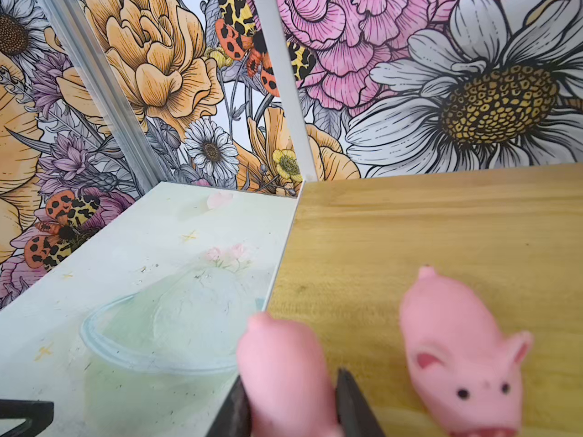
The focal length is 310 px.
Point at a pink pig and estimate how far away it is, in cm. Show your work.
Position in the image: (464, 362)
Edge pixels: (426, 407), (493, 318)
Size in pixels = sqrt((493 - 426)**2 + (407 - 318)**2) = 111 px
Actual size ~ 3.3 cm
Distance = focal length * actual size / size in pixels = 310 * 3.3 / 111 = 9.2 cm
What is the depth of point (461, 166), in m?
0.38
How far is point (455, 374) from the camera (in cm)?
8.7
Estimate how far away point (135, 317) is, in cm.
38.7
